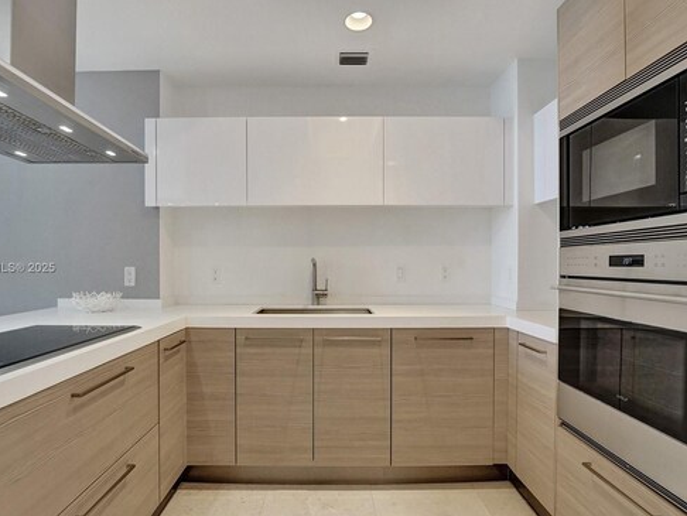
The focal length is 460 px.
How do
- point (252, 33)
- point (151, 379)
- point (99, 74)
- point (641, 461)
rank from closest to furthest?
point (641, 461) → point (151, 379) → point (252, 33) → point (99, 74)

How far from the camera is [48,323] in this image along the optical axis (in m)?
2.01

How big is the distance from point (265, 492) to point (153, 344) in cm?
100

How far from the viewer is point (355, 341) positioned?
240cm

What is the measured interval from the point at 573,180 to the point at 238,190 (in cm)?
174

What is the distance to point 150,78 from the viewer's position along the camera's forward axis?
2748 millimetres

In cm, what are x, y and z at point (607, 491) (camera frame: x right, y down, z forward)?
(88, 78, 155)

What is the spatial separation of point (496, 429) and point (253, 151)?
2.03 m

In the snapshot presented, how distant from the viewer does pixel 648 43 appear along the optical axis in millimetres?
1435

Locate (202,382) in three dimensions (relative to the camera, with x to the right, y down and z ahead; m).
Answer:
(-0.73, 0.65, 2.36)

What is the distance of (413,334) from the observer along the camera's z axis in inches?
94.6

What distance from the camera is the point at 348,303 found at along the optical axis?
9.92 ft

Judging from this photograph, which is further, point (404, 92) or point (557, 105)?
point (404, 92)

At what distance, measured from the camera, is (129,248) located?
2.77 meters

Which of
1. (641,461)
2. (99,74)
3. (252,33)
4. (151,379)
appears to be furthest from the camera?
(99,74)

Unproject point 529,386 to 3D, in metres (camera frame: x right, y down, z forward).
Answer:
(0.87, 0.60, 2.18)

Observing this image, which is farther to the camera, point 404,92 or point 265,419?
point 404,92

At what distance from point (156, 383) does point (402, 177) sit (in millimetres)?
1722

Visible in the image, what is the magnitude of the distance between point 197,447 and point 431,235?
1.90 meters

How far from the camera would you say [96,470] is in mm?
1461

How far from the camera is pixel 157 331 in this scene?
6.48ft

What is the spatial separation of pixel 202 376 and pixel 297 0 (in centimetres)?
186

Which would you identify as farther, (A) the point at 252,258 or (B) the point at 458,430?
(A) the point at 252,258
